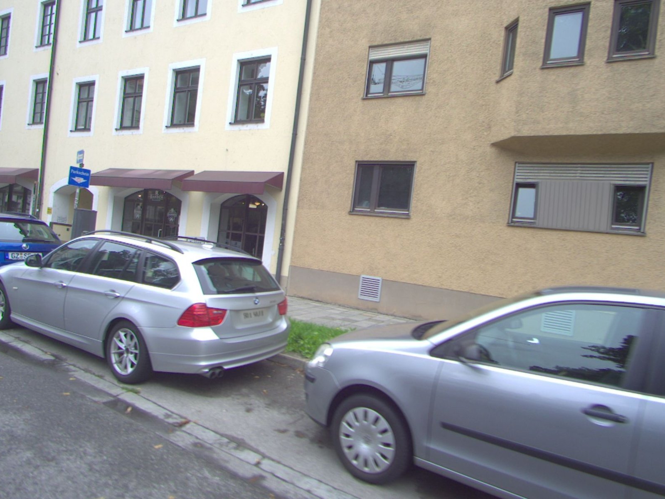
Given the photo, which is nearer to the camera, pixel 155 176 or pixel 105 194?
pixel 155 176

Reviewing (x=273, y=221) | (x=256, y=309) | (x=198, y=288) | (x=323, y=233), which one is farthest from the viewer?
(x=273, y=221)

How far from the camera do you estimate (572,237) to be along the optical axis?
8010 millimetres

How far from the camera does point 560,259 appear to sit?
26.5ft

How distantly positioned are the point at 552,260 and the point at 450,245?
2.01m

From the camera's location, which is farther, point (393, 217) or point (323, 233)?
point (323, 233)

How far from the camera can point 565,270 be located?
803cm

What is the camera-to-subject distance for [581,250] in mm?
7929

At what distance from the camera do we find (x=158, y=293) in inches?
157

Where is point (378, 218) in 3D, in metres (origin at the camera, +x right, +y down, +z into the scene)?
(1.10, -0.72, 9.89)

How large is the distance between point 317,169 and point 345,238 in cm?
192

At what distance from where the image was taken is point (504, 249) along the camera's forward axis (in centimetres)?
857

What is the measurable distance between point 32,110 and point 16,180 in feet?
11.1

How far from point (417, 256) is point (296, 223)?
3.40m

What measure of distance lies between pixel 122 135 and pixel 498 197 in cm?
1279

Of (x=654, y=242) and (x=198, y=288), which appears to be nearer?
(x=198, y=288)

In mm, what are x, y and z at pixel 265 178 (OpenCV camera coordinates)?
(-1783, -1810, 10930)

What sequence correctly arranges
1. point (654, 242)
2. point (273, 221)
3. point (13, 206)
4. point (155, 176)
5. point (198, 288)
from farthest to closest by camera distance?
point (13, 206), point (155, 176), point (273, 221), point (654, 242), point (198, 288)

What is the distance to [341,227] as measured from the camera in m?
10.3

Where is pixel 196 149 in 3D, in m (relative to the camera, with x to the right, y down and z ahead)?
(-4.25, -2.98, 12.88)

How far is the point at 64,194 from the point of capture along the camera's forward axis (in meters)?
16.8

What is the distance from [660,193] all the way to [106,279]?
8.93 metres

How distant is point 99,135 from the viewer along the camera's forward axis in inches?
603
